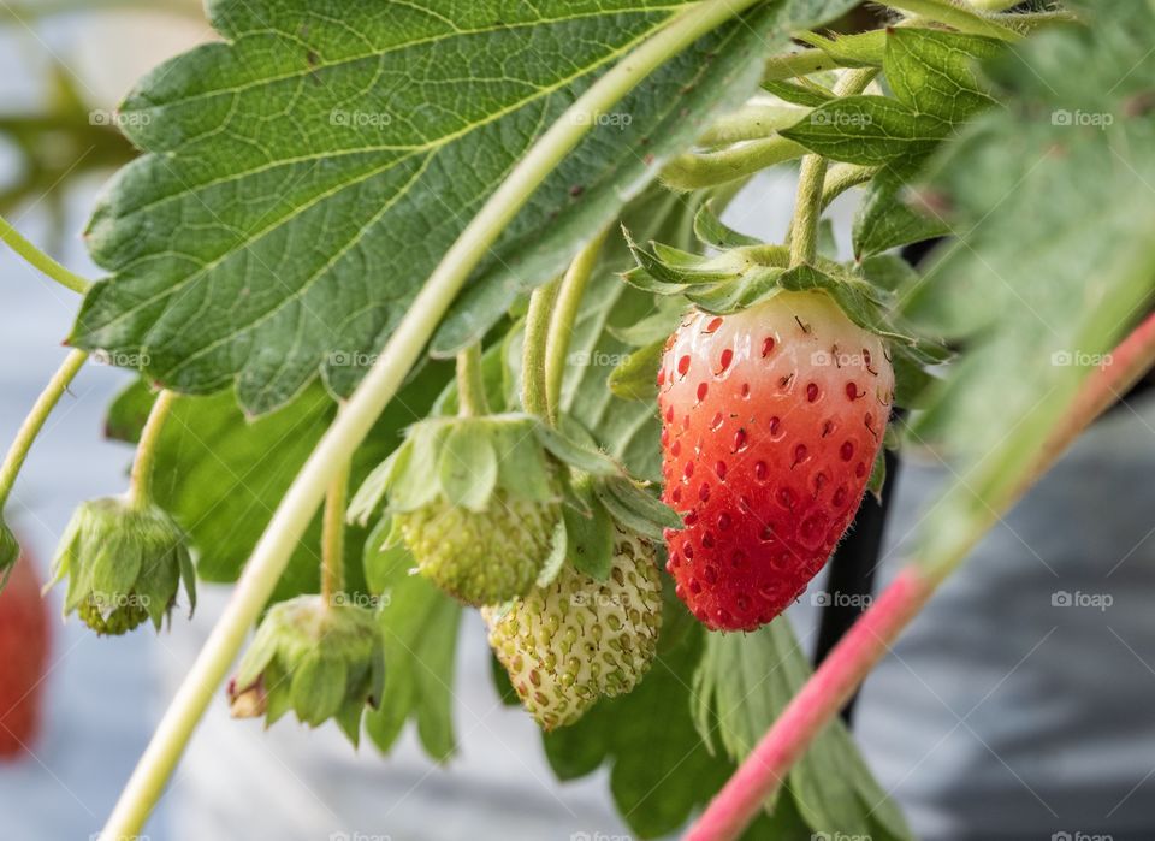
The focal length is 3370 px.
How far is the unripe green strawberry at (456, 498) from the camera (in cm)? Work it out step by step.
Opposite edges: (348, 510), (561, 509)
True span ≈ 2.3 cm
Span in pixels = sqrt((561 - 348)^2 + (510 - 509)^2) = 213 px
Depth = focal length * true span / span in pixels = 3370 * 2.3 / 213 = 36.4 cm
